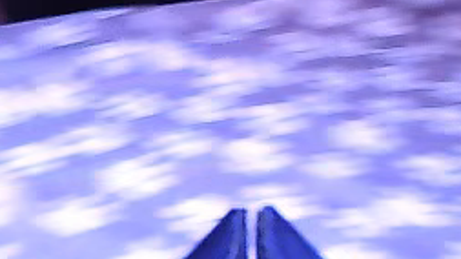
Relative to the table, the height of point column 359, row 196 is 0.0 centimetres.
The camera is 25.1 centimetres above the table.
